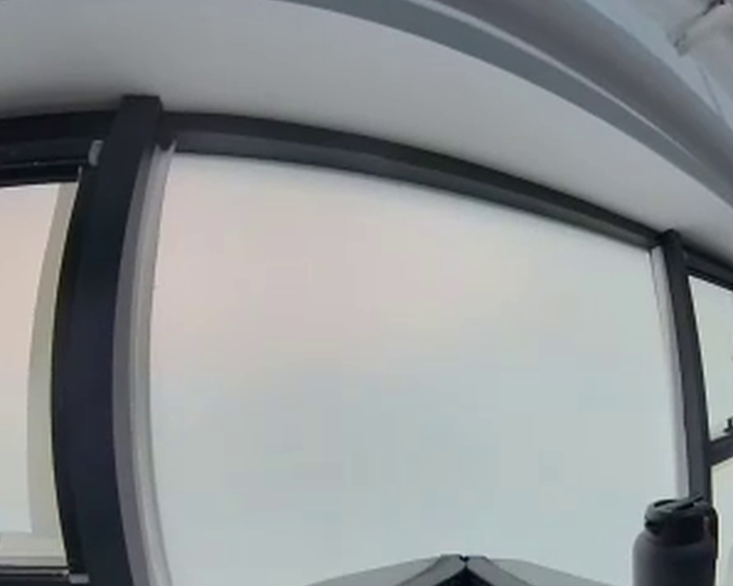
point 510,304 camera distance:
883 mm
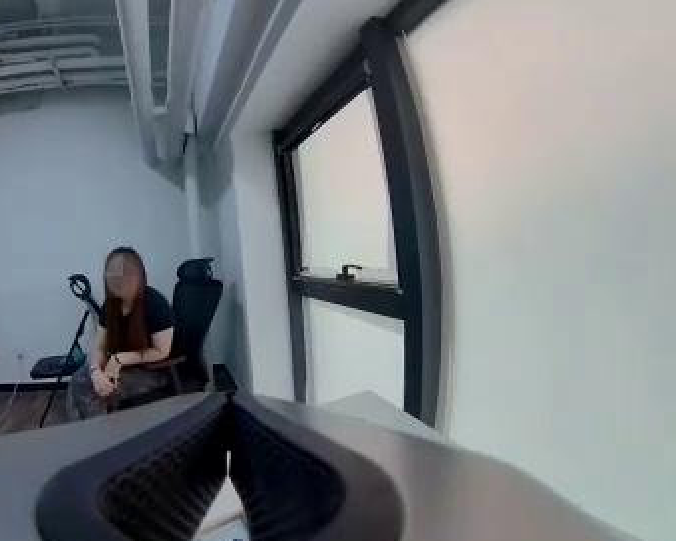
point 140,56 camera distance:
890 mm
